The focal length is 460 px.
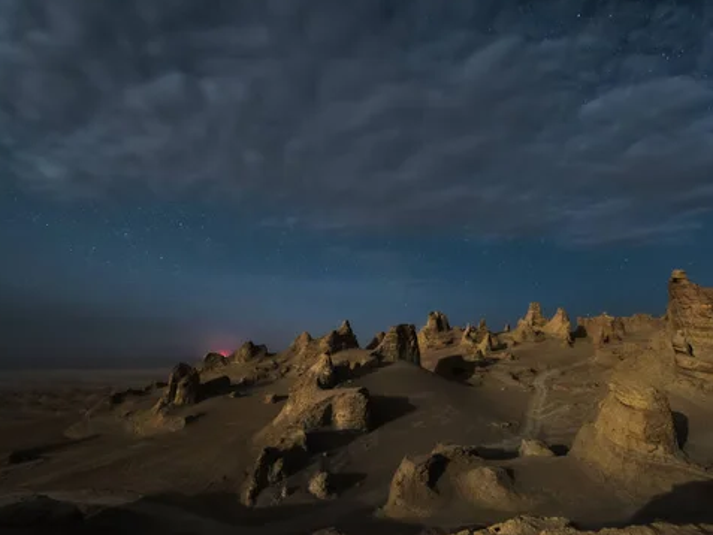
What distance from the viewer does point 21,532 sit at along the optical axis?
43.8 ft

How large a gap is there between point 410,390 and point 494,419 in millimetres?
5093

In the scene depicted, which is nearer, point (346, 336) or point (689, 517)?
point (689, 517)

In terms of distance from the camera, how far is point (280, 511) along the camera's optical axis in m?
16.6

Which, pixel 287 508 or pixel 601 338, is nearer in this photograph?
pixel 287 508

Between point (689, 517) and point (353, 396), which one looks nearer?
point (689, 517)

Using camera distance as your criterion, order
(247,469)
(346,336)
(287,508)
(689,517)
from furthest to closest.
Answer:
(346,336)
(247,469)
(287,508)
(689,517)

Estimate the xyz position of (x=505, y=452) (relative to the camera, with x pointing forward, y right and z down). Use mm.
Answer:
(20120, 6816, 8433)

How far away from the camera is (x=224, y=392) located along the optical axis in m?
32.5

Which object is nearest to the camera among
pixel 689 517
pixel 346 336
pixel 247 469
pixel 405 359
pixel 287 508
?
pixel 689 517

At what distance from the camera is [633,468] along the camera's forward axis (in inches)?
547

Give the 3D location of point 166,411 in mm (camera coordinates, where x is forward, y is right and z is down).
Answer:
(28005, -11343, 8763)

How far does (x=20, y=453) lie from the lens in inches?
948

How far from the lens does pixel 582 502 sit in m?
13.0

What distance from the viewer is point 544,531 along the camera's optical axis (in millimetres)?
7713

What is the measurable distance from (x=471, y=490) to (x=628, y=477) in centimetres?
497

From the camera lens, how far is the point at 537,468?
14.8 meters

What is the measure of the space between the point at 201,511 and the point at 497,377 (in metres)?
25.5

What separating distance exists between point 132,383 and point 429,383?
4358 cm

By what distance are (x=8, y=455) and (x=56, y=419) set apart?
36.1 ft

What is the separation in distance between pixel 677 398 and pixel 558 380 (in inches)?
618

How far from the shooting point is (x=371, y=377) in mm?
28464

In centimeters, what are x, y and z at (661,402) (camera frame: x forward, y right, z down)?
(1490, 1046, 467)
